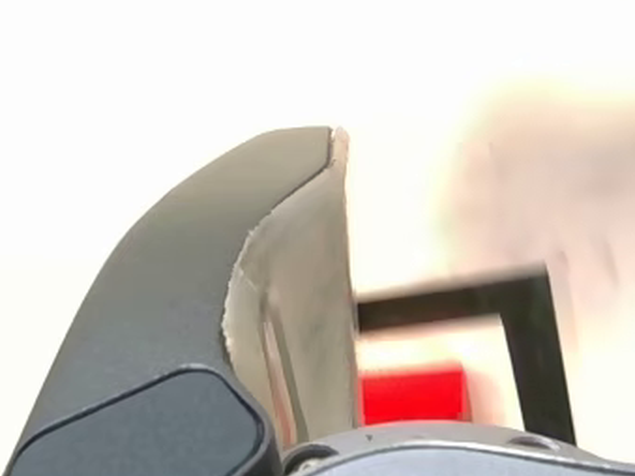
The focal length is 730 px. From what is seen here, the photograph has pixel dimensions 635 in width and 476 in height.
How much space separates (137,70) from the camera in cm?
23.7

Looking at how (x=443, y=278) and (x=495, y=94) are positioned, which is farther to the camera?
(x=443, y=278)

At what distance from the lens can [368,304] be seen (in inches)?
10.44

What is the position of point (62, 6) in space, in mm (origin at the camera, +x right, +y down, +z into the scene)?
(-81, -74, 232)

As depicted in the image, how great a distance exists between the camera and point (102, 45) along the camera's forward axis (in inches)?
9.27

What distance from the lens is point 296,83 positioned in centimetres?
23.0

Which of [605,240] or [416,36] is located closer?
[416,36]

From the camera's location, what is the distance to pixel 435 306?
0.852 ft

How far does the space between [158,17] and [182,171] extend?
0.172 feet

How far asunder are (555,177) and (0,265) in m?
0.208

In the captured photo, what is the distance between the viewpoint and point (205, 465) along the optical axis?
6.6cm

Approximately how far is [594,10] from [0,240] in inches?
8.81

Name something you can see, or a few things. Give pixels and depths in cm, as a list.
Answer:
- red cube [413, 394]: 26.8 cm

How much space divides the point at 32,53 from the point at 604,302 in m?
0.209

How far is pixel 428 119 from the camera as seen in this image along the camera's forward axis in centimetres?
22.7

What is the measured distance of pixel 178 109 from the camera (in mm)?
241

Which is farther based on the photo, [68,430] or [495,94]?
[495,94]

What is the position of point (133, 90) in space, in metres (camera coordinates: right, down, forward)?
(-0.060, -0.049, 0.241)
